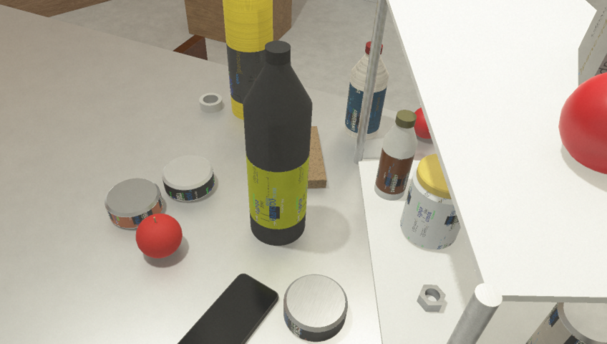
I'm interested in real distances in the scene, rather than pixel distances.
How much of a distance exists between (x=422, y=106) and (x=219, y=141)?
0.525 m

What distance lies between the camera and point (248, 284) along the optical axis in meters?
0.641

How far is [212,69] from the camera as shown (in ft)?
3.529

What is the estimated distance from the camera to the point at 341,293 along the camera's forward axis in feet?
1.986

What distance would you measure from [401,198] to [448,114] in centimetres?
37.3

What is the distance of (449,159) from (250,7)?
1.726ft

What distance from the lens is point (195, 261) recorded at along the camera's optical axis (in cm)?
67.5

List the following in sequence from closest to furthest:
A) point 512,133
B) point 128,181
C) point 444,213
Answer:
point 512,133
point 444,213
point 128,181

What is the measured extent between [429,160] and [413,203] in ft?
0.217

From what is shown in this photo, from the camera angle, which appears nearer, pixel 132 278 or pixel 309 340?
pixel 309 340

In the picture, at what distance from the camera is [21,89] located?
0.985 m

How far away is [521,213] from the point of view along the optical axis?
33.2 cm

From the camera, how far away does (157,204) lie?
2.367ft

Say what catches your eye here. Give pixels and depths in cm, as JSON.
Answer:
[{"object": "bottle", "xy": [396, 157], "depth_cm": 70.8}, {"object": "can", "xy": [133, 202], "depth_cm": 71.0}, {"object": "nut", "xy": [433, 292], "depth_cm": 63.5}]

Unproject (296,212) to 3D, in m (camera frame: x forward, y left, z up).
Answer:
(0.666, 0.010, -0.059)

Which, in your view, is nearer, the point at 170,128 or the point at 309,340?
the point at 309,340

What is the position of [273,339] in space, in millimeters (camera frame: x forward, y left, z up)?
(592, 39, -217)

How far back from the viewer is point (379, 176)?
2.490 feet
